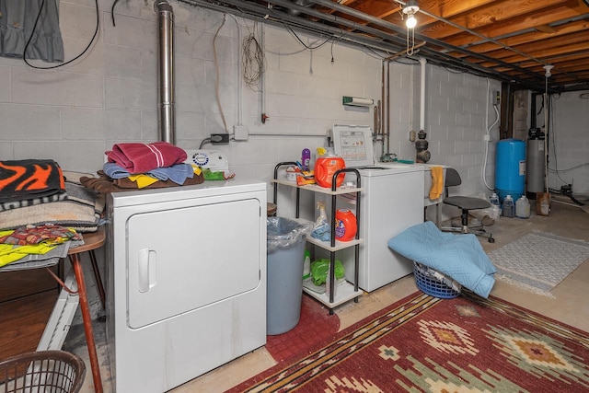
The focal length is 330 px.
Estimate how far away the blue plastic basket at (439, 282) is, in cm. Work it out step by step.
Edge pixels: (413, 272), (460, 294)
True span: about 37.6 cm
Apparent span = sqrt((460 - 413)^2 + (294 - 272)^2) = 52 px
Distance from the camera = focal length * true span / apparent span = 330 * 37.6 / 52 = 238.6 cm
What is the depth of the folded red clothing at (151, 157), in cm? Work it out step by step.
Edge pixels: (107, 159), (187, 156)
True span: about 38.2 cm
Apparent span = sqrt((187 - 107)^2 + (159 - 156)^2) = 80 px
Distance from the camera = focal length * true span / apparent span = 330 * 38.2 / 80 = 157.6 cm
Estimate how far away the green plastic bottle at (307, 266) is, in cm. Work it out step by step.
Edge pixels: (307, 249), (304, 279)
True span: about 23.4 cm
Apparent span = sqrt((307 - 304)^2 + (279 - 249)^2) = 30 px
Distance from the camera = focal length * true span / apparent span = 330 * 23.4 / 30 = 257.4 cm
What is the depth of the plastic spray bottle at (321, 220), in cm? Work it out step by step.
Edge pixels: (321, 201), (321, 241)
True span: about 27.5 cm
Apparent span = 241 - 201 = 40 px
Distance from the camera = focal length * true span / apparent span = 330 * 27.5 / 40 = 226.9 cm
